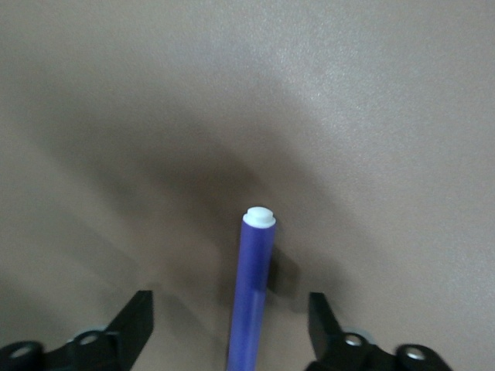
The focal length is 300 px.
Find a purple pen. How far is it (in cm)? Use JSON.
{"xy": [258, 220], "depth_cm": 13.1}
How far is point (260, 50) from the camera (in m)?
0.12
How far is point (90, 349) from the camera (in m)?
0.10
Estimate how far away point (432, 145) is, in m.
0.13
